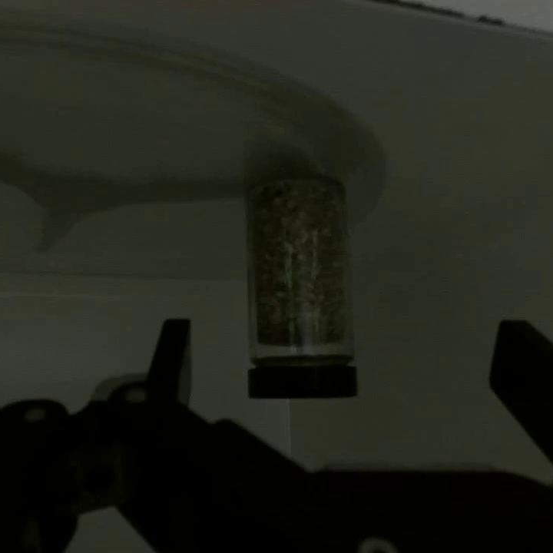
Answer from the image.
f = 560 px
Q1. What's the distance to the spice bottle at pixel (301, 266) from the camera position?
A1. Estimated at 21.9 centimetres.

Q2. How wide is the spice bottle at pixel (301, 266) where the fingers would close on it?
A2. About 4.0 centimetres.

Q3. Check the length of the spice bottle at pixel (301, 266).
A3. It comes to about 8.4 centimetres.

